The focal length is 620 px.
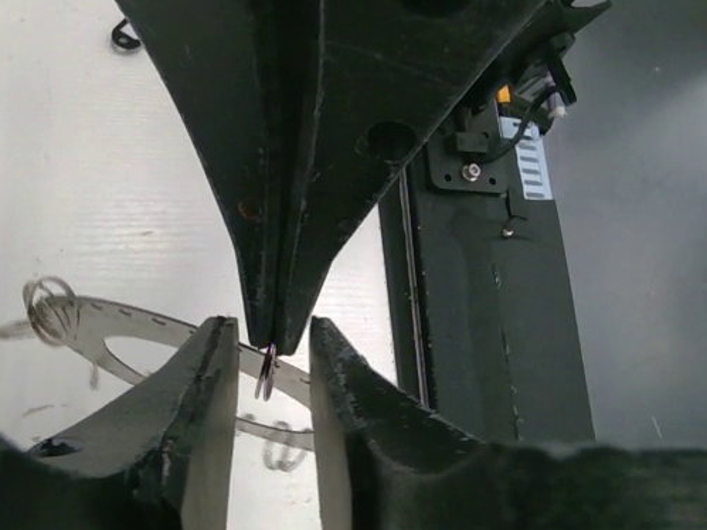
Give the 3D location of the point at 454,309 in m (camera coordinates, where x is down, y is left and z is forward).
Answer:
(0.033, -0.072, 0.467)

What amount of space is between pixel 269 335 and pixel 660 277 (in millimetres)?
493

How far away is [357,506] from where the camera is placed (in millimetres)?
74

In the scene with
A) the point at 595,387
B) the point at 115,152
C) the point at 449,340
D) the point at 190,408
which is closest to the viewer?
the point at 190,408

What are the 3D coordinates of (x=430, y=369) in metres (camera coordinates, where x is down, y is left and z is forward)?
(0.074, -0.053, 0.450)

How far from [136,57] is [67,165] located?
0.097 meters

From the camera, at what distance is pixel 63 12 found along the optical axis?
0.408 metres

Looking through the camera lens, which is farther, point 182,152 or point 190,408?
point 182,152

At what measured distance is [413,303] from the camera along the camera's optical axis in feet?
1.509

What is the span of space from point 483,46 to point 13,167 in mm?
382

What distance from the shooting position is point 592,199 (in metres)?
0.549

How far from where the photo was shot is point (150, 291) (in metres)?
0.384

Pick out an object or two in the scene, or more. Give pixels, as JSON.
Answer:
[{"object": "flat grey metal keyring", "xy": [145, 330]}]

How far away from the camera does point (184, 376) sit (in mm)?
99

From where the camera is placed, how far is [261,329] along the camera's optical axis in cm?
14.3

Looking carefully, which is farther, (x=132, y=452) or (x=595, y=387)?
(x=595, y=387)

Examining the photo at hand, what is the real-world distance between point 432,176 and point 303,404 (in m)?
0.199

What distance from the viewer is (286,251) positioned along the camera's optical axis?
11.9cm
